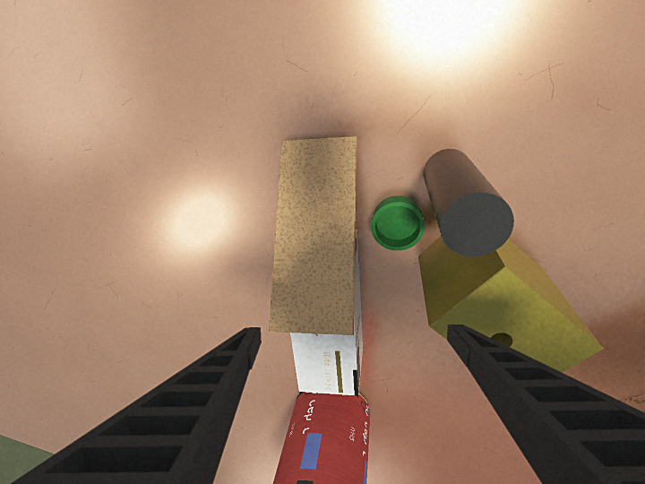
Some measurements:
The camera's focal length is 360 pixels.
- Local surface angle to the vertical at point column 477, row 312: 90°
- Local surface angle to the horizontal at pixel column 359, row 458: 90°
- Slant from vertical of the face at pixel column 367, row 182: 90°
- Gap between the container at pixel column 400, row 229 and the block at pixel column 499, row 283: 13 millimetres
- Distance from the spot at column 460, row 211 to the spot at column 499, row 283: 44 millimetres
